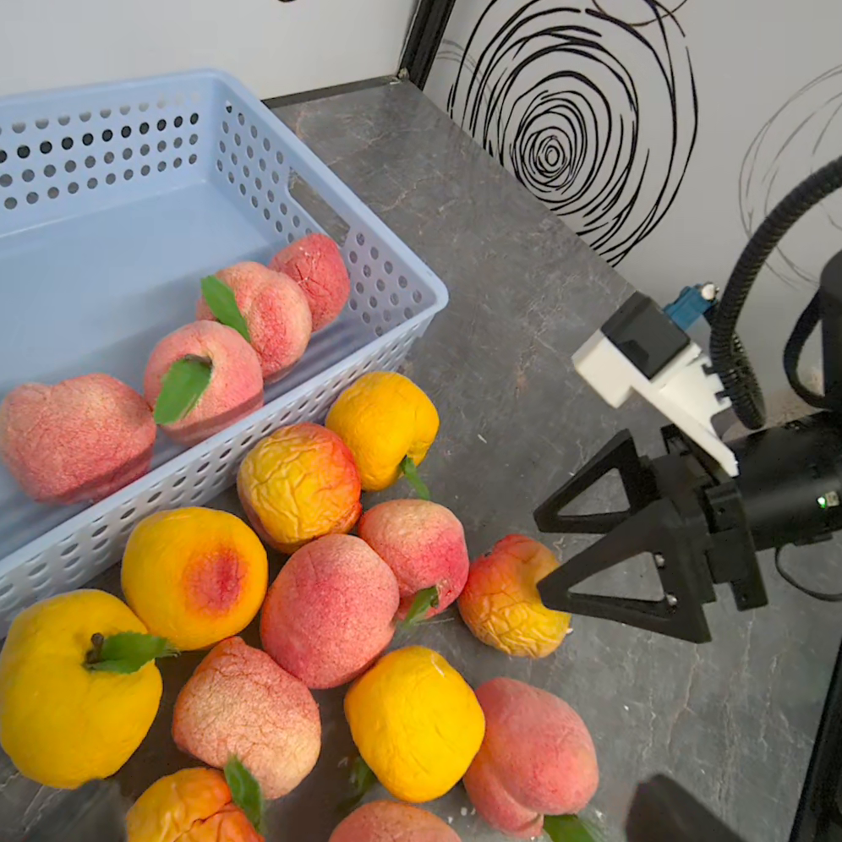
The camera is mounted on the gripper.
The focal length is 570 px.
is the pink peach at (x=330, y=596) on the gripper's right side no
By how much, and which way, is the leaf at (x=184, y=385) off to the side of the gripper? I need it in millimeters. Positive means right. -98
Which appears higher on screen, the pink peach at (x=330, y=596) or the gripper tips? the pink peach at (x=330, y=596)
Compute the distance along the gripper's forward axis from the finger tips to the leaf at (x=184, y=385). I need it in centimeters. 22.2
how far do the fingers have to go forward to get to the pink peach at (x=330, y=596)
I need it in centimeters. 15.7
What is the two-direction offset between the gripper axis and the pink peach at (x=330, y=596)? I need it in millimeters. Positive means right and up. [-20, -81]
